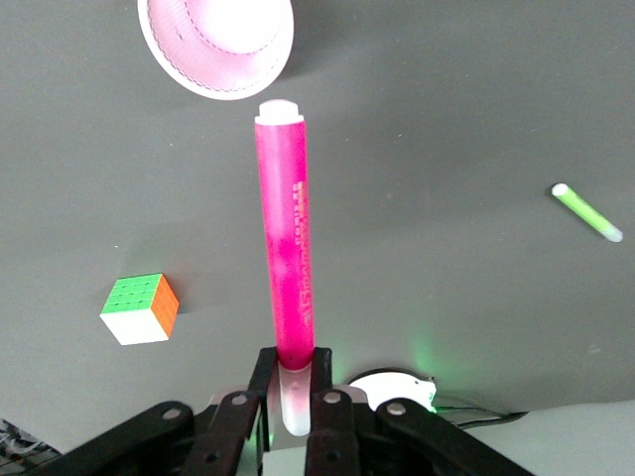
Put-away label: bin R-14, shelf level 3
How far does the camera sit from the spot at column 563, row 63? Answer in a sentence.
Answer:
The spot at column 563, row 63 appears at a camera distance of 34.6 cm.
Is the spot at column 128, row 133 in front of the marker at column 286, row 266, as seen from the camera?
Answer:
Nope
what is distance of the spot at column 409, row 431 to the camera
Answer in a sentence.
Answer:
From the viewpoint of this photo, the spot at column 409, row 431 is 10.0 cm away.
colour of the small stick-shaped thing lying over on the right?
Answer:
bright green with pale ends
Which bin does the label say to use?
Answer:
The label says bin R-14.
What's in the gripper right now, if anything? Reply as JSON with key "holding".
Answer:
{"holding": "pink marker"}
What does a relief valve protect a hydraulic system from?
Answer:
excess pressure
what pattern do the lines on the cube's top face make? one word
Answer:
Grid
